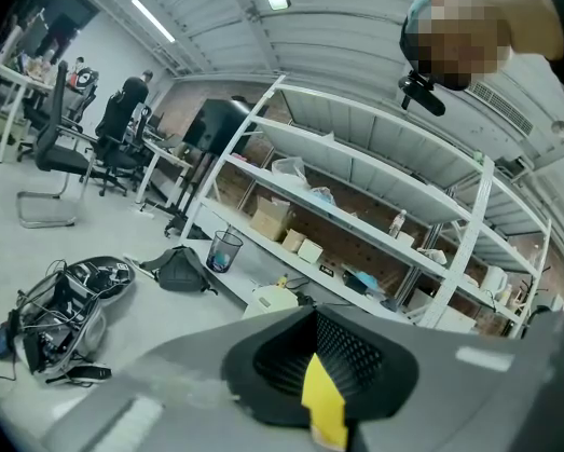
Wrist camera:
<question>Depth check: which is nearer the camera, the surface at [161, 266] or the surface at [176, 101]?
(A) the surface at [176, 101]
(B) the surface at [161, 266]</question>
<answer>B</answer>
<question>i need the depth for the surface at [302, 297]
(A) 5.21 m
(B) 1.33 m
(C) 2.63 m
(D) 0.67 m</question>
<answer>B</answer>
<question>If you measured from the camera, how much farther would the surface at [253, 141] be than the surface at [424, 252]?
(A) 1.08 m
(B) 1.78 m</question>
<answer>A</answer>
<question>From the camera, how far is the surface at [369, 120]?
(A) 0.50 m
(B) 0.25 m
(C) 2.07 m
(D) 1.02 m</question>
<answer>D</answer>
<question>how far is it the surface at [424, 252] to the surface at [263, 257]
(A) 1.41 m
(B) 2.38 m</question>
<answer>A</answer>
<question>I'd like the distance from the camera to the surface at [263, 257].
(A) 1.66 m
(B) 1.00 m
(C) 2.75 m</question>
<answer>A</answer>
